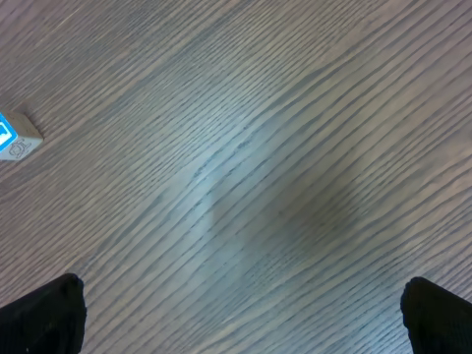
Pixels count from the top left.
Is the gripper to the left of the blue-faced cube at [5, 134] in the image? No.
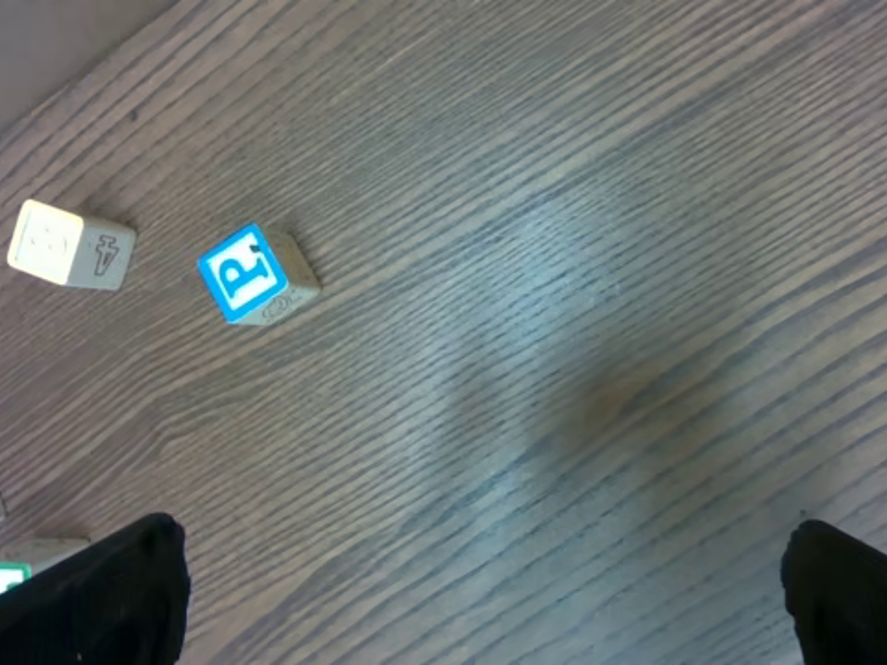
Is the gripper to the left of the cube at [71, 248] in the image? No.
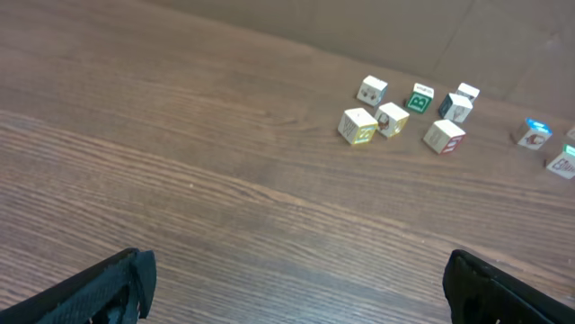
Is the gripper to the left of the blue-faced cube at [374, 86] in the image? Yes.
